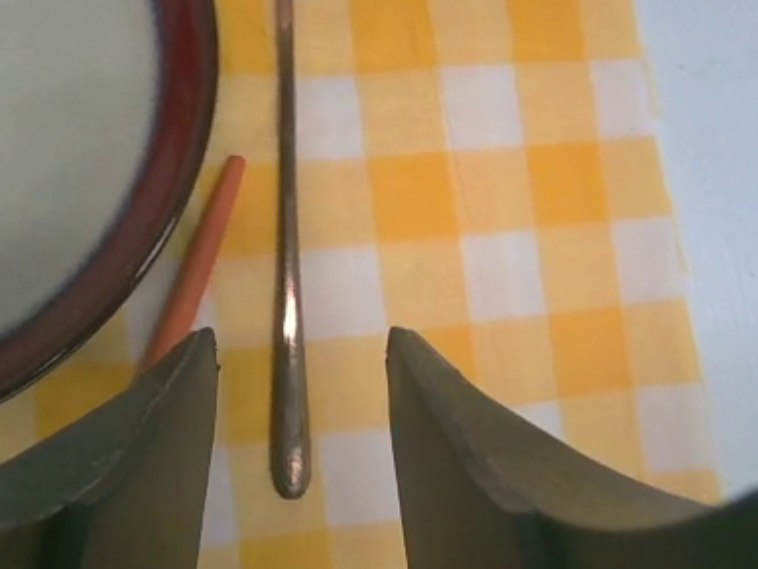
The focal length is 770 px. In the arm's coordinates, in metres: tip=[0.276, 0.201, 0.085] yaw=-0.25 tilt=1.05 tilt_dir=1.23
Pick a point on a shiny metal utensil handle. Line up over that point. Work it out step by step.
Shiny metal utensil handle: at (290, 398)
Spot straight below the gripper: (264, 360)
Error right in the image ≈ 0.008 m
Error up in the image ≈ -0.010 m
Image right, in the arm's axes = (cos(yaw), sin(yaw)) = (cos(-0.25), sin(-0.25)) = (0.969, -0.247)
Image up, in the arm's axes = (-sin(yaw), cos(yaw)) = (0.247, 0.969)
Move = error right · image right + error up · image up = 0.008 · (0.969, -0.247) + (-0.010) · (0.247, 0.969) = (0.005, -0.012) m
Target = tip + move = (0.276, 0.201) + (0.005, -0.012) = (0.281, 0.189) m
Distance to move = √(0.005² + (-0.012)²) = 0.013 m
Already lined up (within 0.02 m)? 0.013 < 0.02, so yes
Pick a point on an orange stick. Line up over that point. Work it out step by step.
Orange stick: at (180, 310)
Spot straight below the gripper: (264, 360)
Error right in the image ≈ -0.023 m
Error up in the image ≈ 0.013 m
Image right, in the arm's axes = (cos(yaw), sin(yaw)) = (cos(-0.25), sin(-0.25)) = (0.969, -0.247)
Image up, in the arm's axes = (-sin(yaw), cos(yaw)) = (0.247, 0.969)
Move = error right · image right + error up · image up = -0.023 · (0.969, -0.247) + 0.013 · (0.247, 0.969) = (-0.019, 0.018) m
Target = tip + move = (0.276, 0.201) + (-0.019, 0.018) = (0.257, 0.219) m
Distance to move = √((-0.019)² + 0.018²) = 0.026 m
Already lined up (within 0.02 m)? 0.026 ≥ 0.02, so no
